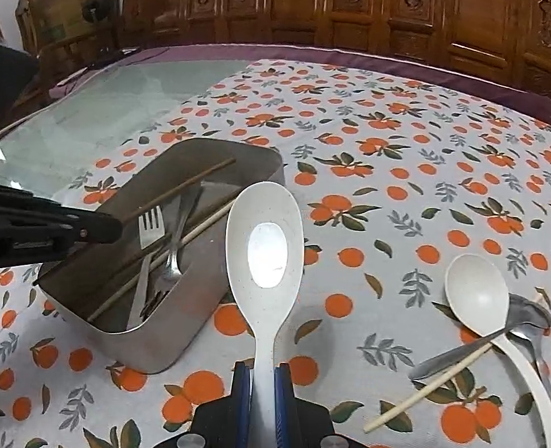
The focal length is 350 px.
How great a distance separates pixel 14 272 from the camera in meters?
0.307

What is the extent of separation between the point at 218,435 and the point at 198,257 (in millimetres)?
150

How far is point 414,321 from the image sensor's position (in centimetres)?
23.2

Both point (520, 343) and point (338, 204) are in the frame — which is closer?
point (520, 343)

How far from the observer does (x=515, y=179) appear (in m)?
0.361

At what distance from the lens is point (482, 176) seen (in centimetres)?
36.5

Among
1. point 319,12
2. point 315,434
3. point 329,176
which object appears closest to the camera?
point 315,434

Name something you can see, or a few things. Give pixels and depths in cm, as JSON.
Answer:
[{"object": "metal spoon", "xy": [531, 317], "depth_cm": 20.9}, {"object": "white ladle spoon", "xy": [479, 294], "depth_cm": 22.3}, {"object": "tray", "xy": [172, 332], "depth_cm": 20.9}, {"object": "pale chopstick", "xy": [430, 386], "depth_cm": 18.9}, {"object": "white rice paddle", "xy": [264, 251], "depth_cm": 15.3}]

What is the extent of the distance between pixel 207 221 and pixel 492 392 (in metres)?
0.271

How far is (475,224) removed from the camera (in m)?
0.304

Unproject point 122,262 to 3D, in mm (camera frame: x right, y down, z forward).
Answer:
(-136, 31, 295)

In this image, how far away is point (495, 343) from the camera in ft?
0.660

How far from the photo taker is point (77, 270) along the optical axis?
258mm

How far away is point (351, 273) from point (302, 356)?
0.082 meters

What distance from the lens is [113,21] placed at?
5.330 feet

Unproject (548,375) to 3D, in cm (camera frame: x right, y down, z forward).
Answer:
(20.3, 9.8, 18.3)

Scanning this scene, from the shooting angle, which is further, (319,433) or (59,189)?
(59,189)

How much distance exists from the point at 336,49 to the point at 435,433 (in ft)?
4.260
